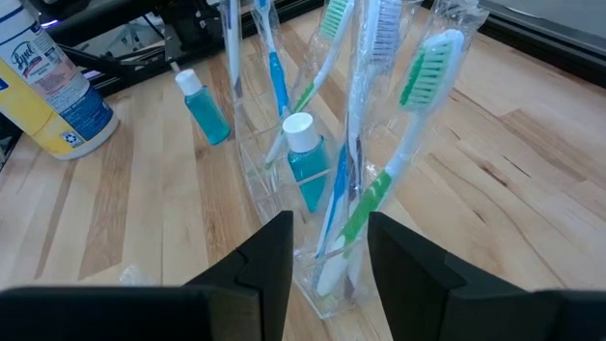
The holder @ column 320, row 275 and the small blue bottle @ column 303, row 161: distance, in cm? roughly 8.3 centimeters
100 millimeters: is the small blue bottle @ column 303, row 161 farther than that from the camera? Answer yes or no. yes
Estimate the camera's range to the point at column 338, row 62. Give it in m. roughly 0.452 meters
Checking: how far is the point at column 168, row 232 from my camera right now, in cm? roughly 31.6 centimeters
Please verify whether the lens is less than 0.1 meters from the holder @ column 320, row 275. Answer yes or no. no
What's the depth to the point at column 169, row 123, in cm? roughly 45.9 centimeters
